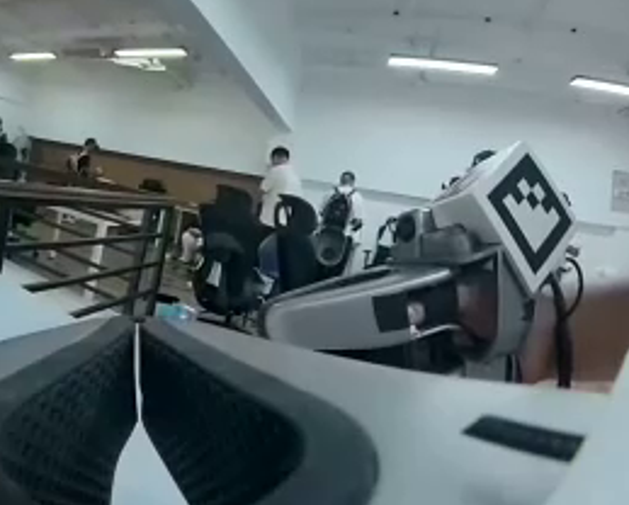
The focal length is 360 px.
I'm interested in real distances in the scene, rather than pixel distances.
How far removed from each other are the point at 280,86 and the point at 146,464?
4922 millimetres

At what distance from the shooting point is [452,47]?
5321 mm

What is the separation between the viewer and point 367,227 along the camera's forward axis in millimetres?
6347

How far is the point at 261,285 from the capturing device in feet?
9.48

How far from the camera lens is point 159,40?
194.40 inches

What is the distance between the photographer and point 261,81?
147.70 inches

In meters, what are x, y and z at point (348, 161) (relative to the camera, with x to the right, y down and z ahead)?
(0.593, -1.437, 6.207)

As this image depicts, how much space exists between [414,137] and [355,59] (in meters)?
1.56

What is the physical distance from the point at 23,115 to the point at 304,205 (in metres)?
6.20

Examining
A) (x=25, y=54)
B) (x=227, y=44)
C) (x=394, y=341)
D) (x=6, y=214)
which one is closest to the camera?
(x=394, y=341)

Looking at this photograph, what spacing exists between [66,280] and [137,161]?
4.82 metres

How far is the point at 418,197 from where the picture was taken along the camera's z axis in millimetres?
6260

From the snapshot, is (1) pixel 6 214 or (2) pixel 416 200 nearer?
(1) pixel 6 214

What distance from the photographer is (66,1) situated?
3.80m

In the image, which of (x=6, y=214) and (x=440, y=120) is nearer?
(x=6, y=214)

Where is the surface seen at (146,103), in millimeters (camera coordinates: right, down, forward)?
(-2717, -2504, 5453)

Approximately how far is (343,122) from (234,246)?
13.433ft

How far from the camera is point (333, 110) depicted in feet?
20.02

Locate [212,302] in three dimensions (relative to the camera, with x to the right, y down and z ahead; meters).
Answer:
(-0.740, 0.398, 2.824)

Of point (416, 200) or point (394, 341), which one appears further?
point (416, 200)

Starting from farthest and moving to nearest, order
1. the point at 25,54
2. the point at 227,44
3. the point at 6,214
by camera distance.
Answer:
the point at 25,54 > the point at 227,44 > the point at 6,214

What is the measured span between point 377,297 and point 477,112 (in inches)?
268.26

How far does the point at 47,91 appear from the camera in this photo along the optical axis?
499.0 cm
